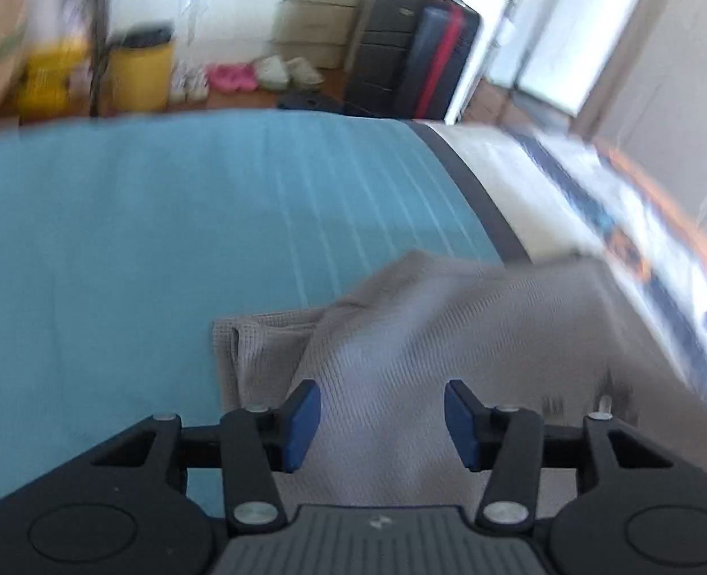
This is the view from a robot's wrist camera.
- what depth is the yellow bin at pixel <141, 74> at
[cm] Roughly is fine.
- It's 108 centimetres away.
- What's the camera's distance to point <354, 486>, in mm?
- 166 millimetres, roughly.
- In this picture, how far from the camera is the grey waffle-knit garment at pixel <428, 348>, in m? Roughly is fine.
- I'd estimate 0.21 metres.
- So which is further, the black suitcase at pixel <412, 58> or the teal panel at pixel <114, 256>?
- Probably the black suitcase.
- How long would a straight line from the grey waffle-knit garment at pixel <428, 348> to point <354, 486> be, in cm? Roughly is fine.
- approx 8 centimetres
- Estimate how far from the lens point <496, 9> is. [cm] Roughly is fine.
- Around 107 centimetres.
